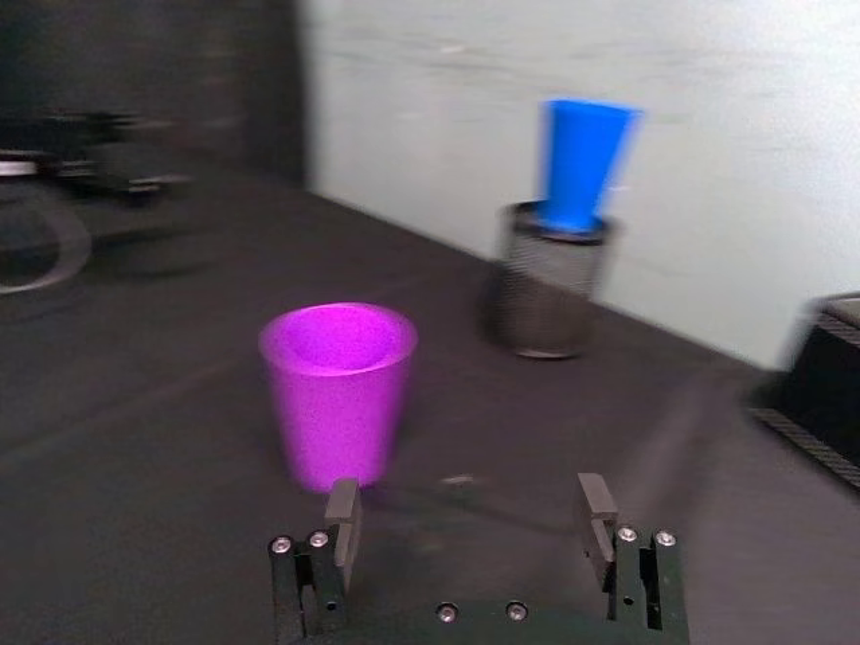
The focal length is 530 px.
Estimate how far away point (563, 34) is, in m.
0.70
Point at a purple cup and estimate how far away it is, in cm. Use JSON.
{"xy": [336, 356], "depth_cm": 28.7}
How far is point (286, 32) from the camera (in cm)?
89.8
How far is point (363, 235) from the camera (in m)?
0.59
